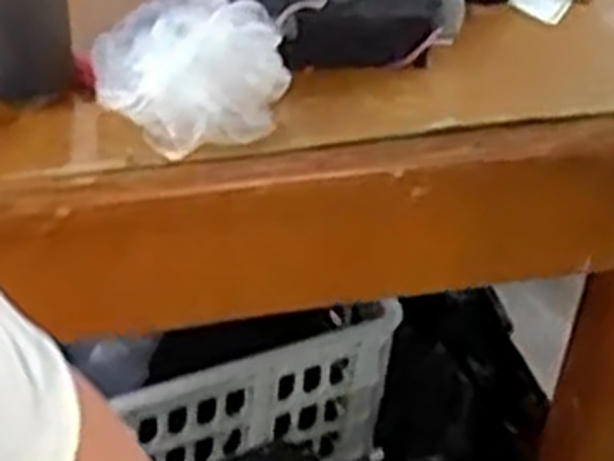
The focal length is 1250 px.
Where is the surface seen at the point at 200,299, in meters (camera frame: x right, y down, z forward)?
(-0.058, 0.038, 0.680)

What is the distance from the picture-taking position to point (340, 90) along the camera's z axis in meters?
0.694

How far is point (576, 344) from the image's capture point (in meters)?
0.860

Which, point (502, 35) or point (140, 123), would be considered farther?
point (502, 35)

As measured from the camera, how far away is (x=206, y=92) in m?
0.632

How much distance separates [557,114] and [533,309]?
67.9 cm

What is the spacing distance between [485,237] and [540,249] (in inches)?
1.69

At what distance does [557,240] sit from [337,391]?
13.98 inches

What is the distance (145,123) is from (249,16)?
0.277 feet

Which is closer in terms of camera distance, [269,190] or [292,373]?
[269,190]

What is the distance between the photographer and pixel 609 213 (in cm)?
74.3

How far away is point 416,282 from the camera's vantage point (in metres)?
0.719

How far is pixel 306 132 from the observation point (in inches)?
25.89

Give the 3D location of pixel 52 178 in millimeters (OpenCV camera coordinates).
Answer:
(-127, -26, 621)

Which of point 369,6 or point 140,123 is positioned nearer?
point 140,123

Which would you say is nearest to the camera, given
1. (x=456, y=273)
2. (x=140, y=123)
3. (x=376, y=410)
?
(x=140, y=123)

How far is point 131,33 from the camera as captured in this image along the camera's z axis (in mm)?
647

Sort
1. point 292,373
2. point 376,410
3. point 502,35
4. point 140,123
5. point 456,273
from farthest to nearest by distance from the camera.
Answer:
point 376,410 > point 292,373 > point 502,35 > point 456,273 > point 140,123

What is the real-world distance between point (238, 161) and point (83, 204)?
0.082 m

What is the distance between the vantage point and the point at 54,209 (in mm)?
609

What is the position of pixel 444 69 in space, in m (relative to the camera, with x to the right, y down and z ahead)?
(0.079, -0.092, 0.728)

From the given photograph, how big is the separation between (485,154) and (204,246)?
165mm

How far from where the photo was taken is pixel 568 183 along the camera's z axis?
0.713 meters
